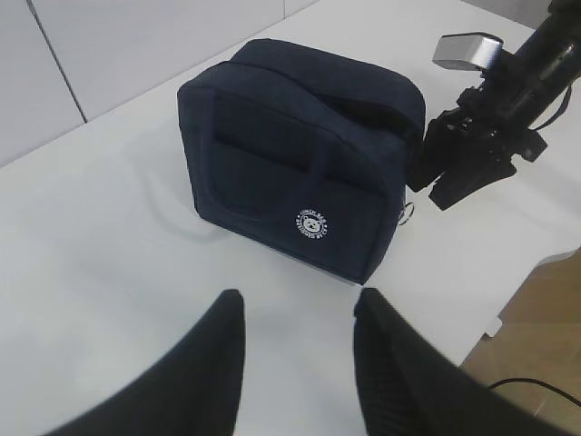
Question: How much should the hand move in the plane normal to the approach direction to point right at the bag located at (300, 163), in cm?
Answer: Right 0.4 centimetres, down 3.1 centimetres

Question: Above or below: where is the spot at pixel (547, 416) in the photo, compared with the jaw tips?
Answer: Below

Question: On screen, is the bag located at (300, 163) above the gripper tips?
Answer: Yes

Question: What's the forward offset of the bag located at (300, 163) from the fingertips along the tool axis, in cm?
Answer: 26.1 centimetres

